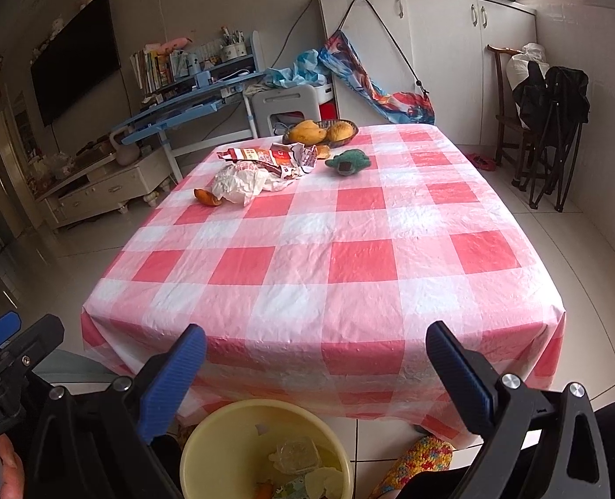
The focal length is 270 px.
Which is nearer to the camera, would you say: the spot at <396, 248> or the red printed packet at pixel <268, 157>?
the spot at <396, 248>
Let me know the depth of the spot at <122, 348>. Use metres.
approximately 0.265 metres
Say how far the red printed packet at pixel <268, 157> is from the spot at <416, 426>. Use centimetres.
approximately 57.0 centimetres
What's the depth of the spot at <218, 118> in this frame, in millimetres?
approximately 1461 millimetres
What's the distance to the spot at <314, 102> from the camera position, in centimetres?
approximately 110.6 centimetres
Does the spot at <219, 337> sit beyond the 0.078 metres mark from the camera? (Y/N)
Y
